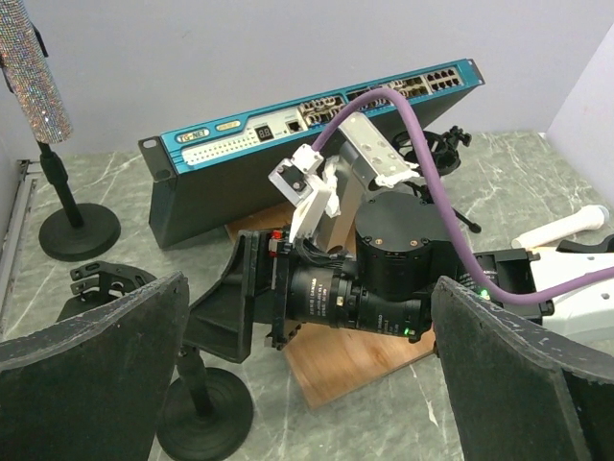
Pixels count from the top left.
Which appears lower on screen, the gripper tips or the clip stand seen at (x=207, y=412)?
the clip stand seen at (x=207, y=412)
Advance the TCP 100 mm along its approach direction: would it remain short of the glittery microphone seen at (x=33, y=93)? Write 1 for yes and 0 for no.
1
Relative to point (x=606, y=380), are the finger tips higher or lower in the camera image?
higher
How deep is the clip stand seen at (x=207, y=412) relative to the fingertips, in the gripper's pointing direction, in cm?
5.5 cm
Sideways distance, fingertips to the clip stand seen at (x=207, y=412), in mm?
left by 129 mm
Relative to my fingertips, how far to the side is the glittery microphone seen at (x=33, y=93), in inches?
left by 11.7 in
